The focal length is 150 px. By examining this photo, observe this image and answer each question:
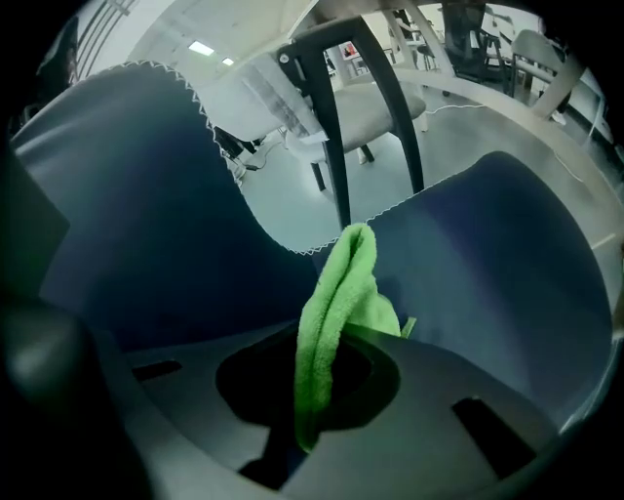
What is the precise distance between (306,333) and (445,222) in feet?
0.588

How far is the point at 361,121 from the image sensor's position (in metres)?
0.235

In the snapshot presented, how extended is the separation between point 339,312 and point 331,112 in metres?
0.277

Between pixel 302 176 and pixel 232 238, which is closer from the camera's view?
pixel 232 238

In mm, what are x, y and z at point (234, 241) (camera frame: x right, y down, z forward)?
(-57, -4, 102)

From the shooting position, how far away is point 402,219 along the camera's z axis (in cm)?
15.4

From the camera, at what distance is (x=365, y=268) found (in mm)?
84

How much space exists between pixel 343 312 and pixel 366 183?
81.8 cm

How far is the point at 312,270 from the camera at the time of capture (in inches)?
6.68

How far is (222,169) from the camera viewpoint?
9.2 centimetres

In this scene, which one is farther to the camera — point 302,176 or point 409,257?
point 302,176

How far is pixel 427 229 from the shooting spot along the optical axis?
0.137m

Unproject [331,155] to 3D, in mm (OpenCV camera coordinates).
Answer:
(39, -178, 257)

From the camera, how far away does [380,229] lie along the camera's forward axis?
0.161 meters

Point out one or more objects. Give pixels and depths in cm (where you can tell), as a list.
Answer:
- folded green cloth (337, 302): 8.0 cm
- seat (506, 254)
- backrest (127, 196)

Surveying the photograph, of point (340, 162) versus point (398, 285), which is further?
point (340, 162)

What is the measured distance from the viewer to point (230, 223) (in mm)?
101

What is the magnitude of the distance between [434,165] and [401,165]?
18.1 centimetres
